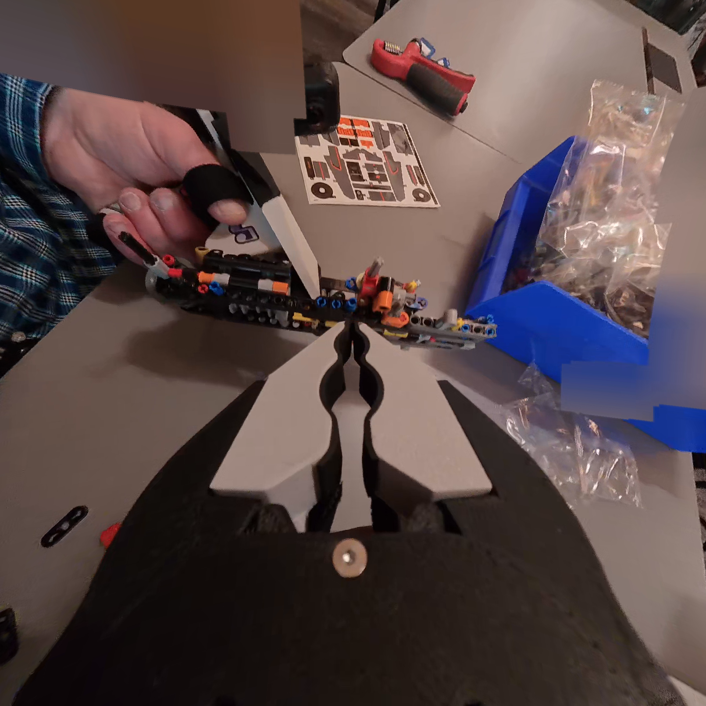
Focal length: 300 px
- At what distance from the camera does the model at (267, 298) appear?
- 17.2 cm
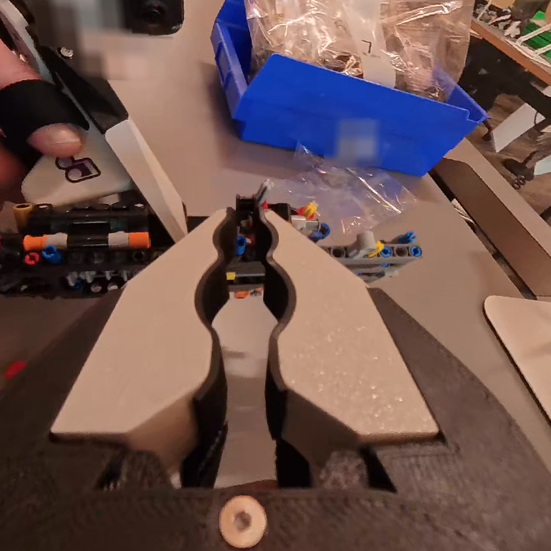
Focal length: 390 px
- At what distance from the camera does the model at (78, 248) appear?
- 15.5 cm
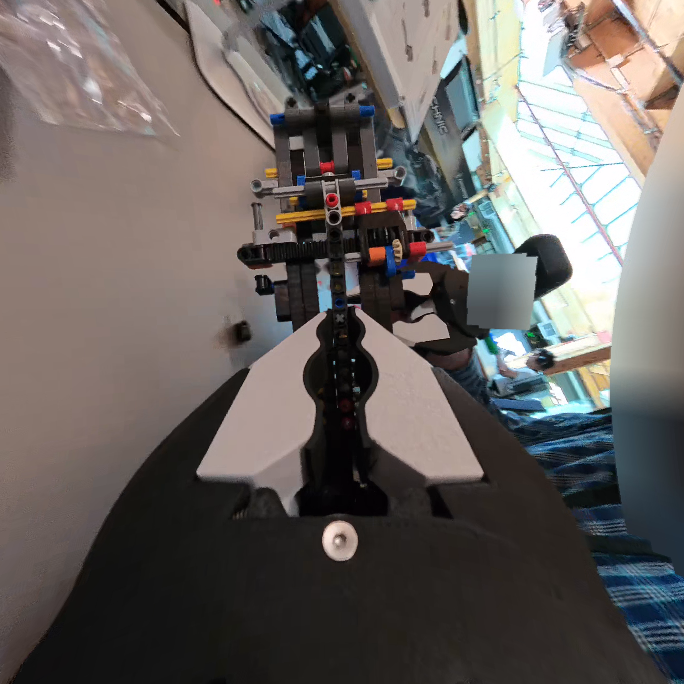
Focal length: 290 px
- At what distance from the camera does the lego assembly at (327, 207) appear?
- 14.1 cm
